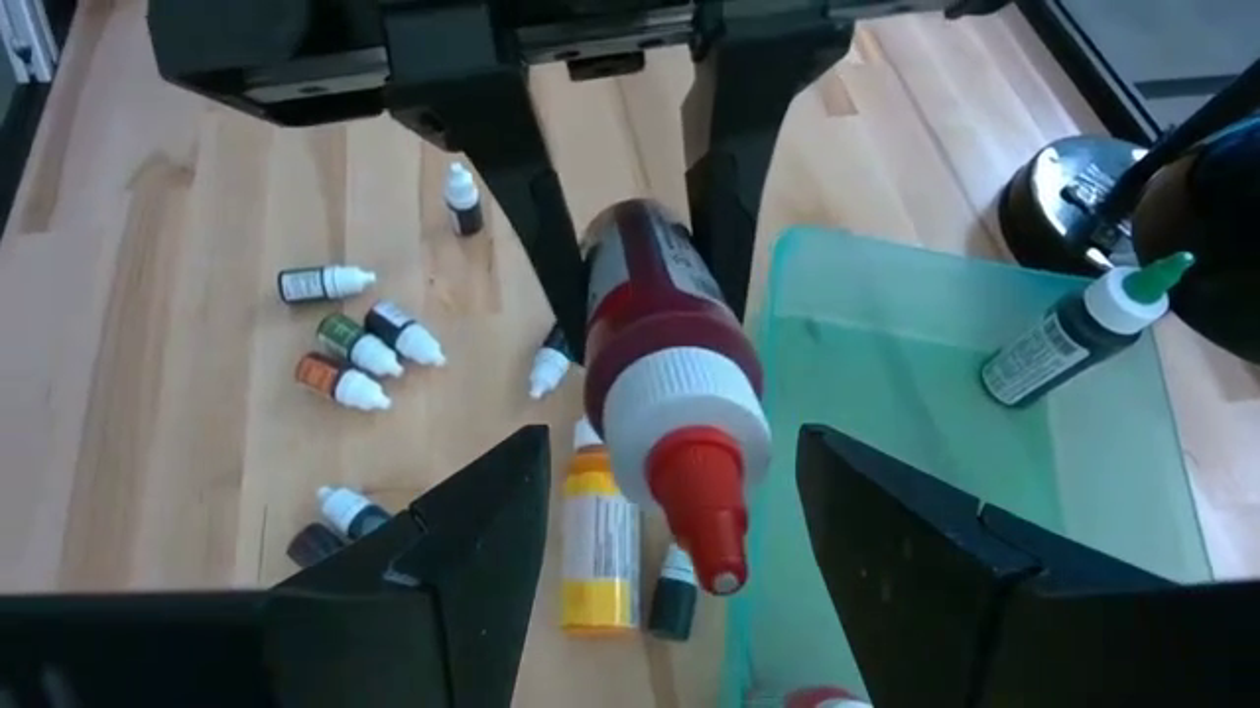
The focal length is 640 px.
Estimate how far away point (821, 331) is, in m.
0.367
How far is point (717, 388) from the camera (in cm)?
9.9
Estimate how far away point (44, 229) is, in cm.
36.3
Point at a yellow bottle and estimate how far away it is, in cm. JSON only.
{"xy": [587, 541], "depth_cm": 27.3}
